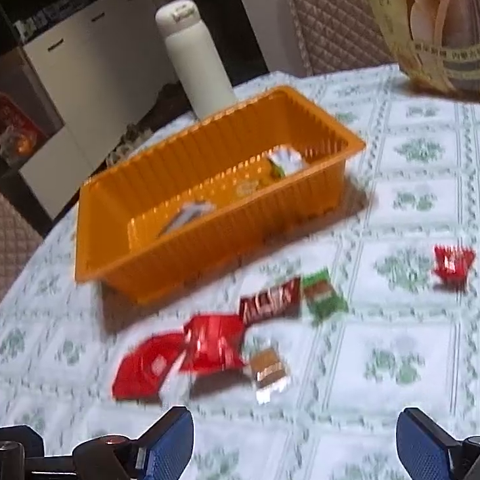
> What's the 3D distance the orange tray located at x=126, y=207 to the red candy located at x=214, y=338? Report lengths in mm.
Just about 280 millimeters.
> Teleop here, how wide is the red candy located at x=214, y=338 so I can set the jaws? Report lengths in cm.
I'd put it at 4.0 centimeters.
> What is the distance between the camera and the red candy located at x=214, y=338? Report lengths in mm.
343 millimeters.
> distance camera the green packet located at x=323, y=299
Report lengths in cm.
Roughly 35.9 centimeters.
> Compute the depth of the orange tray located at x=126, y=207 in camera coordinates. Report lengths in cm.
I'd estimate 54.5 centimeters.
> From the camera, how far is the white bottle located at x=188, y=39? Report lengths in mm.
I'd say 606 millimeters.
